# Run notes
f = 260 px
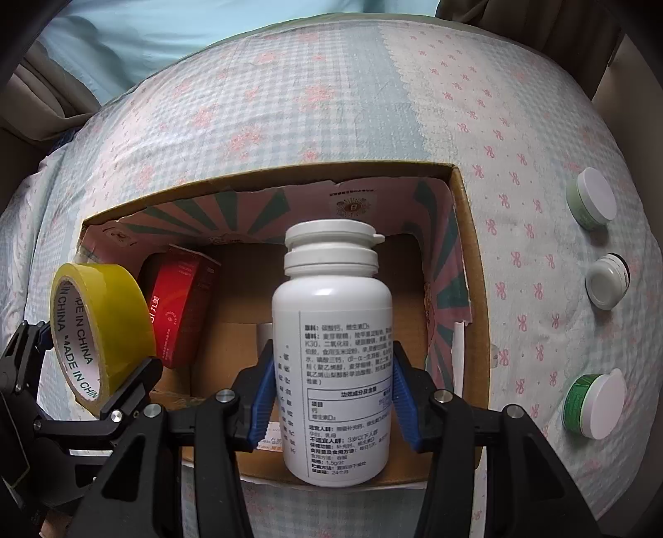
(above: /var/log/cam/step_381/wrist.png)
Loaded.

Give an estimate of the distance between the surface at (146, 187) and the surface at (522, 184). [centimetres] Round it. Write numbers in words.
forty-seven centimetres
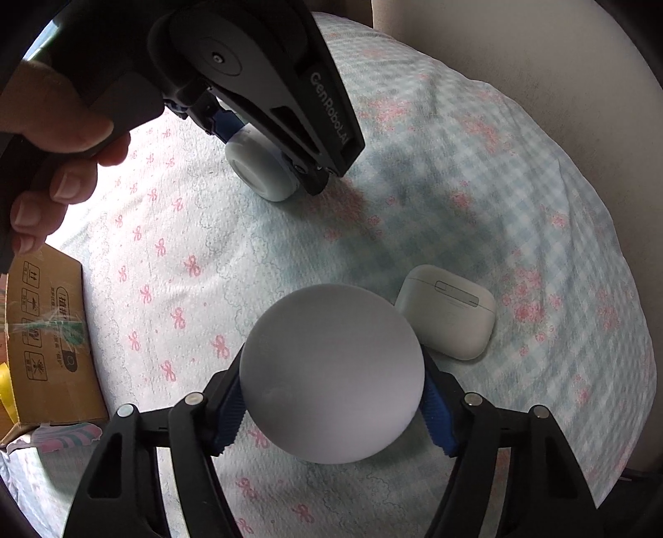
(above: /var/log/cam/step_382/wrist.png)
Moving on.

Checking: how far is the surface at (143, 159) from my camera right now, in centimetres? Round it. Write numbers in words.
nineteen centimetres
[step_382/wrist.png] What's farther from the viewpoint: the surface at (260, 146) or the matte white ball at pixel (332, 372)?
the surface at (260, 146)
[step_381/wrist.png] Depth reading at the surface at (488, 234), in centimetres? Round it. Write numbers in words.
twenty centimetres
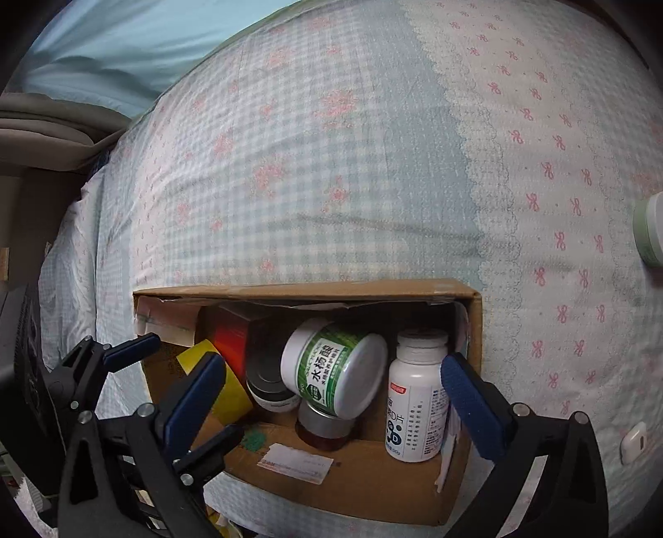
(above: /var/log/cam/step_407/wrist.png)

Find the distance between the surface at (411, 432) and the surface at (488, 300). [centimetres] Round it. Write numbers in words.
twelve centimetres
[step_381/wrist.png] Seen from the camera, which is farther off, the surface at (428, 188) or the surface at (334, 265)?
the surface at (428, 188)
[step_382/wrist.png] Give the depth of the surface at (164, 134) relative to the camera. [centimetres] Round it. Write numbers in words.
twenty centimetres
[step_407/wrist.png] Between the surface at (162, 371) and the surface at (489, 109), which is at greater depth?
the surface at (162, 371)
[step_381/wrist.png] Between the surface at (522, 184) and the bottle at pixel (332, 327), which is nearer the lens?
the bottle at pixel (332, 327)
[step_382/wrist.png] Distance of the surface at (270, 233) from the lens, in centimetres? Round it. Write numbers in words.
sixteen centimetres
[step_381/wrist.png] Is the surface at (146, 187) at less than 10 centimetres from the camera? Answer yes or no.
no
